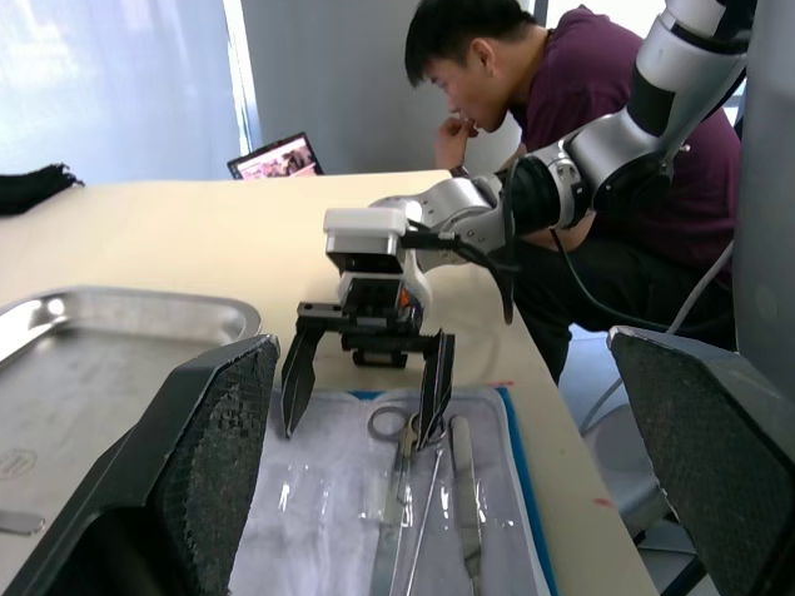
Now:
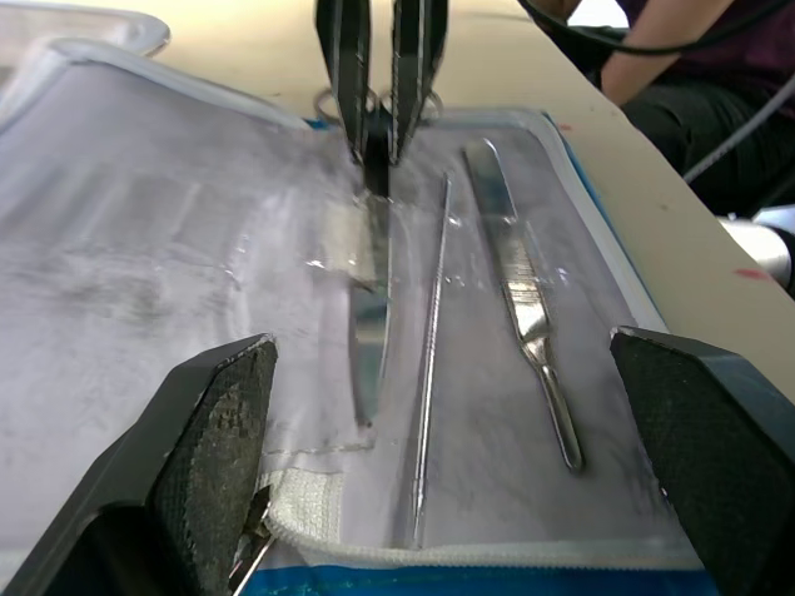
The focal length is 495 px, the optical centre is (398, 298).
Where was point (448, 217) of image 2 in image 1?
[435, 478]
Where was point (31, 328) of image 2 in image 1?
[243, 568]
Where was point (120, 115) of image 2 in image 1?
hidden
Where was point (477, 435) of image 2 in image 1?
out of view
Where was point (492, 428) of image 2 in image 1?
out of view
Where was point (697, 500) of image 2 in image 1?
on the gripper
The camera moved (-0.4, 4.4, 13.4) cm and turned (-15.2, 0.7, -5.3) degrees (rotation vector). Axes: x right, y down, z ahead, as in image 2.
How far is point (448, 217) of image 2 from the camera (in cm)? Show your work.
Same point in image 1: (435, 478)
Lens distortion: small
Without the rotation = (435, 478) rotated by (15.2, -0.7, 5.3) degrees = (417, 342)
Shift in y = 342 - 217 = 125 px
Pixels from centre = 342 - 298 = 44 px
Depth = (focal length * move down - pixels from centre * move ahead) / shift = (495 * 4.4 - 44 * 13.4) / 125 = (2178 - 589.6) / 125 = 1588.4 / 125 = 12.7 cm
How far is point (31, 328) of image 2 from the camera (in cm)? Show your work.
Same point in image 1: (243, 568)
Lens distortion: small
Without the rotation = (243, 568) rotated by (15.2, -0.7, 5.3) degrees = (235, 403)
Shift in x = 235 - 31 = 204 px
Pixels from centre = 235 - 398 = -163 px
Depth = (focal length * move right - pixels from centre * move ahead) / shift = (495 * (-0.4) - (-163) * 13.4) / 204 = (-198 - (-2184.2)) / 204 = 1986.2 / 204 = 9.7 cm
